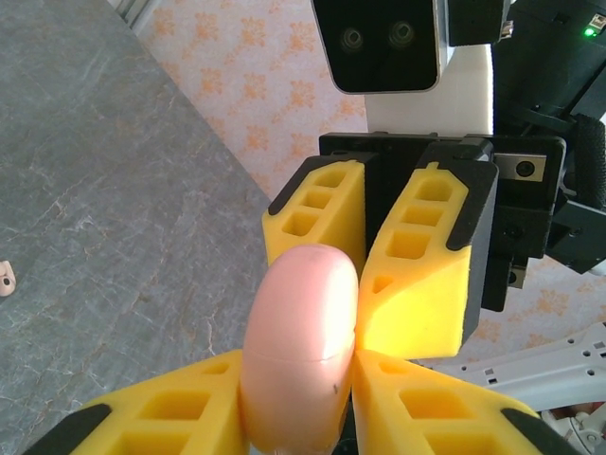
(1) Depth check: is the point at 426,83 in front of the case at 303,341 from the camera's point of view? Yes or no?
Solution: no
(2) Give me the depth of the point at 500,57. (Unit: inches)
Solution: Depth: 7.0 in.
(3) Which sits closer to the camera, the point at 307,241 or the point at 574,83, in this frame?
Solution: The closer one is the point at 307,241.
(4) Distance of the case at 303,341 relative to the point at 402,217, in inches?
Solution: I'd say 2.2 in.
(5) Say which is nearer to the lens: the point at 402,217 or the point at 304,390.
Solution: Looks like the point at 304,390.
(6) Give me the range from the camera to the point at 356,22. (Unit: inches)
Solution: Around 5.0 in.
